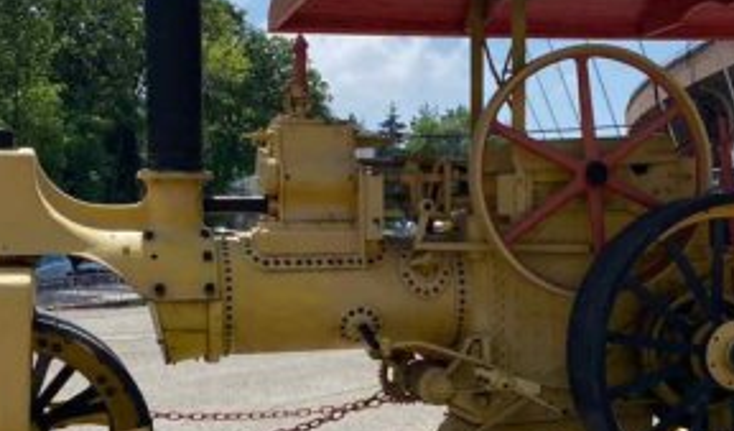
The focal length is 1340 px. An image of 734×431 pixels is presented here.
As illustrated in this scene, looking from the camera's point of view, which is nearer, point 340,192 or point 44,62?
point 340,192

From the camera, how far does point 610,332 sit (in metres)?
6.00

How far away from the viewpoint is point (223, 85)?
5114cm

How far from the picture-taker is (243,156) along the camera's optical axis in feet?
173

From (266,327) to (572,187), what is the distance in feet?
5.14

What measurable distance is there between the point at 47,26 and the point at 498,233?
41.5 meters

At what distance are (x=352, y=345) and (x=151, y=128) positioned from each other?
1.30 meters

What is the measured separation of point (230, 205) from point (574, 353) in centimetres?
171

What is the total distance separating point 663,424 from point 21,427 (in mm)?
2843

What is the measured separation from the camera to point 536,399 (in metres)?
6.07

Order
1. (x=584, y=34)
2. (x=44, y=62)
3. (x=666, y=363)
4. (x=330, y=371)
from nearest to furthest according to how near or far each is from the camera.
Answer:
(x=666, y=363)
(x=584, y=34)
(x=330, y=371)
(x=44, y=62)

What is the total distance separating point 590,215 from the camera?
20.9 feet

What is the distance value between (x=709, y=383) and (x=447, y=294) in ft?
4.21

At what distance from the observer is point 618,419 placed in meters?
6.25

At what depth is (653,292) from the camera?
20.6 feet

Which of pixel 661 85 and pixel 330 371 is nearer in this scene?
pixel 661 85

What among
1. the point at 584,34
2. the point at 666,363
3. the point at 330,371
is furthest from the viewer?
the point at 330,371

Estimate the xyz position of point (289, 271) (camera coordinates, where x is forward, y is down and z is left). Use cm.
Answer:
(605, 25, 34)

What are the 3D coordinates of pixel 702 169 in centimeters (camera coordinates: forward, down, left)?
(645, -23, -164)

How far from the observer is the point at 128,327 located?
24056 millimetres

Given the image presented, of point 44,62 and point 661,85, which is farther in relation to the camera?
point 44,62

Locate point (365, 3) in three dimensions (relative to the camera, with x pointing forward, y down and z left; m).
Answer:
(6.95, -1.07, 0.00)

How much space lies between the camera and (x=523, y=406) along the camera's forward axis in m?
6.23
